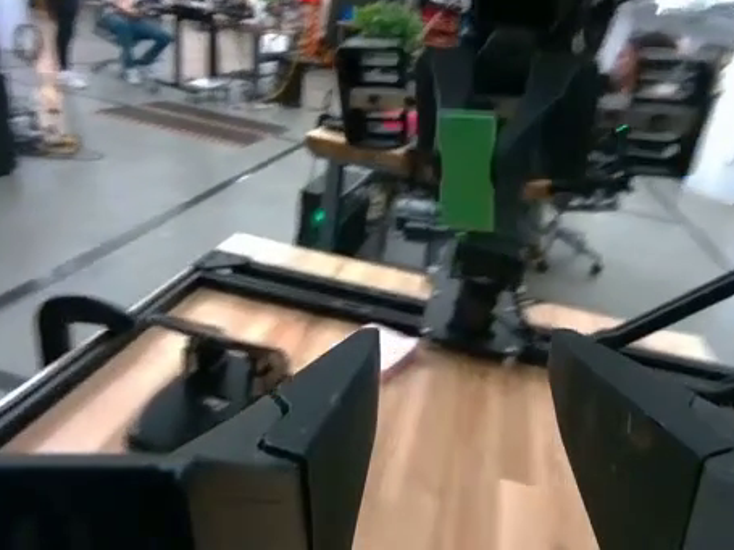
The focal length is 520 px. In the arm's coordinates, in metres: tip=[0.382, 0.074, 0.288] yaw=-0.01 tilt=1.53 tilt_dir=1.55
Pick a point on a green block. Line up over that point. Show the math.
Green block: at (467, 166)
Where the gripper would land: below the picture
Error right in the picture ≈ 0.002 m
Error up in the picture ≈ 0.101 m
Picture right, in the arm's axes = (cos(yaw), sin(yaw)) = (cos(-0.01), sin(-0.01)) = (1.000, -0.010)
Picture up, in the arm's axes = (-sin(yaw), cos(yaw)) = (0.010, 1.000)
Move = error right × picture right + error up × picture up = 0.002 × (1.000, -0.010) + 0.101 × (0.010, 1.000) = (0.003, 0.101) m
Goal = tip + move = (0.382, 0.074) + (0.003, 0.101) = (0.385, 0.175) m
Distance to move = √(0.003² + 0.101²) = 0.101 m
Lined up already (within 0.02 m)? 0.101 ≥ 0.02, so no
